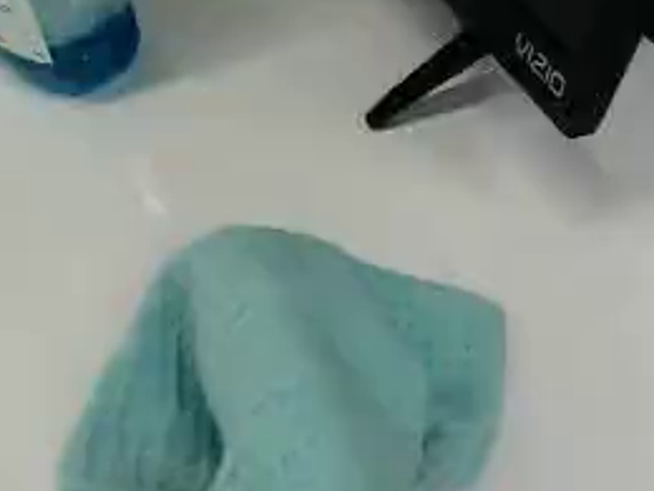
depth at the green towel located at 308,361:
13.4cm.
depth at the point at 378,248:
27.1cm.
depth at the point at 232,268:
15.1cm.
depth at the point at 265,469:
11.6cm.
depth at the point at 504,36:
27.2cm.
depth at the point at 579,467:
20.6cm.
